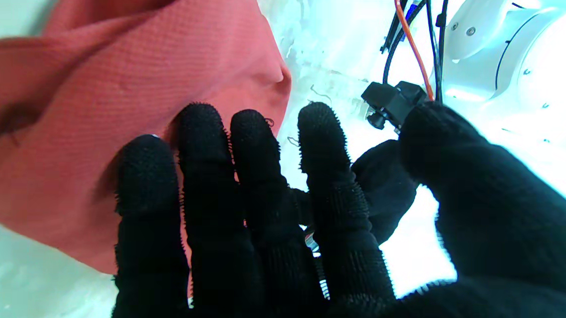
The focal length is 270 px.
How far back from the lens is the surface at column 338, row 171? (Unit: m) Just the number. 0.106
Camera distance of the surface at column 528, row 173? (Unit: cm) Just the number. 5.9
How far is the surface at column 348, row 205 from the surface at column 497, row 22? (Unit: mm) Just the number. 218
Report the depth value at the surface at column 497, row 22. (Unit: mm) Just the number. 211
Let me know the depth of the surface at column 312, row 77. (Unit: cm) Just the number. 41.4
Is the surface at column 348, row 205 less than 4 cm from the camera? no
